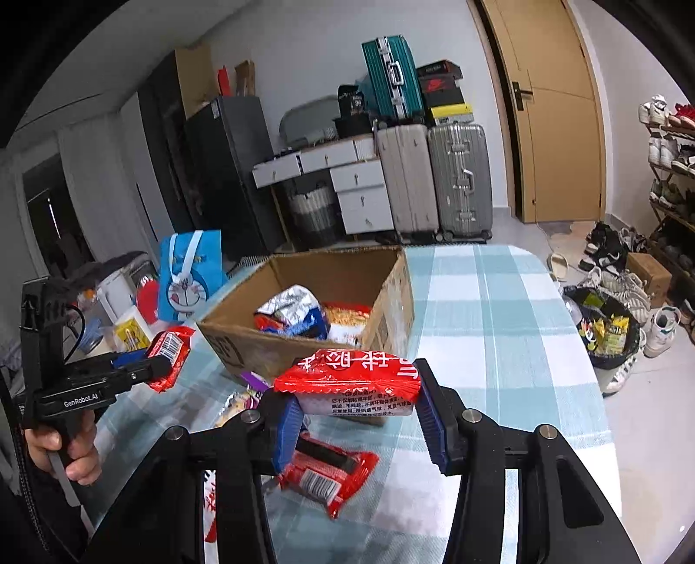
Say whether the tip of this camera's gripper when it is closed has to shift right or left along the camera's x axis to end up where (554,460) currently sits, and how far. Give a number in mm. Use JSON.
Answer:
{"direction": "right", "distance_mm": 52}

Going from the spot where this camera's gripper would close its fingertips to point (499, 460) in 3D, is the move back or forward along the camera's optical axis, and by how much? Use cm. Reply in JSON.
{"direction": "back", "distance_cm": 7.7}

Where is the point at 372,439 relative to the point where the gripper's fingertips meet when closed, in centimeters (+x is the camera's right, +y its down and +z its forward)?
(1.1, 10.6, 11.8)

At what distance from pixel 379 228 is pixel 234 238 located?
5.648 feet

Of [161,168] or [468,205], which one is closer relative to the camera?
[468,205]

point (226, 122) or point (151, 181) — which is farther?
point (151, 181)

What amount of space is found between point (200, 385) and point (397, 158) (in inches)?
72.09

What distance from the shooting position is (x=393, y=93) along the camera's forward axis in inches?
56.99

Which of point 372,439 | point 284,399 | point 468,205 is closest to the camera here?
point 284,399

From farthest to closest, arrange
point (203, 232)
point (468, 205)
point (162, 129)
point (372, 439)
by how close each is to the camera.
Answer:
point (162, 129) → point (468, 205) → point (203, 232) → point (372, 439)

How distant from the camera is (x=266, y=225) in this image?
260.7 centimetres

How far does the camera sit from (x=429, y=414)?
0.08 meters

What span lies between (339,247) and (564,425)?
224.7 cm

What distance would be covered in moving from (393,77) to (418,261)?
66.48 inches

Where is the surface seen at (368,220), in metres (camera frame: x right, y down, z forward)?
(0.068, -0.644, 2.093)

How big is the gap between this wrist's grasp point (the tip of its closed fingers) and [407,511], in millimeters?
157

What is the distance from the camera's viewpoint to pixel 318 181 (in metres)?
2.28

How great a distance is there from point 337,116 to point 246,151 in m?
1.00

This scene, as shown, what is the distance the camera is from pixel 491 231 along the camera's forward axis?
2010 mm

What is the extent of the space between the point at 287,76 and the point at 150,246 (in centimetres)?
293.0

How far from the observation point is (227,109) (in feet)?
6.21

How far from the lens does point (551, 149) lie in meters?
1.71

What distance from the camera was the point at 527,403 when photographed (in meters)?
0.23

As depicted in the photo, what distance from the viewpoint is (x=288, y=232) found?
2.67 m

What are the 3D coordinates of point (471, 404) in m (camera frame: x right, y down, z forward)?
(0.119, 0.112, 0.252)

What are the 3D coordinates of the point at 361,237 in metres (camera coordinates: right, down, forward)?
(0.013, -0.540, 2.277)

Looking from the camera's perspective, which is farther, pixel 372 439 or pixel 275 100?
pixel 275 100
